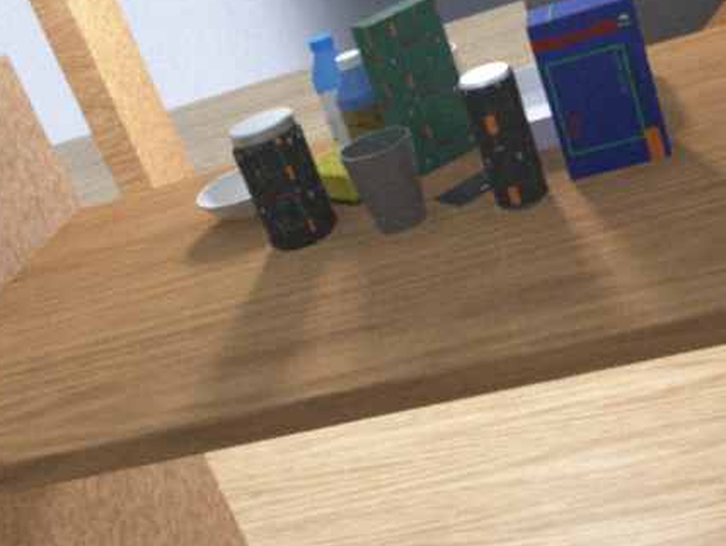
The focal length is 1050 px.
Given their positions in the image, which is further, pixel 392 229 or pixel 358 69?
pixel 358 69

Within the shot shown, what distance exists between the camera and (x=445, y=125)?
1.174 metres

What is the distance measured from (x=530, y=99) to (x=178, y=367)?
22.53 inches

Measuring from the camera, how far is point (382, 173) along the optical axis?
1.021 meters

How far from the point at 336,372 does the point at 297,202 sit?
0.286 metres

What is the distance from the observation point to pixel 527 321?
813 millimetres

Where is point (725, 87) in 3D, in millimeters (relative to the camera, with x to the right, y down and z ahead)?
(384, -196, 1097)

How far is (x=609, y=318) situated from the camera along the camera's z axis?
77.5cm

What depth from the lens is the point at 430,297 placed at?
2.974 feet

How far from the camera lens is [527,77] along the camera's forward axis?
1.294 meters

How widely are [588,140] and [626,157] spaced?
40 mm

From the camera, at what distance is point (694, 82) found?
3.747 ft

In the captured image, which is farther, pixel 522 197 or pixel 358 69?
pixel 358 69

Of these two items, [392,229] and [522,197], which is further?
[392,229]

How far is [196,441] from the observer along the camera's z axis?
863 millimetres

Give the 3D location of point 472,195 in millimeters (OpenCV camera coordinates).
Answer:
(113, -80, 1075)

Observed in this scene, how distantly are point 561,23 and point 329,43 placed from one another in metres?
0.410

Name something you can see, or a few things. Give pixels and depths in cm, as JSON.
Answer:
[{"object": "card", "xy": [466, 190], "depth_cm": 109.4}, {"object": "jar", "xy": [282, 180], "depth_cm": 107.3}, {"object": "box", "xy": [599, 82], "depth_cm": 96.9}]
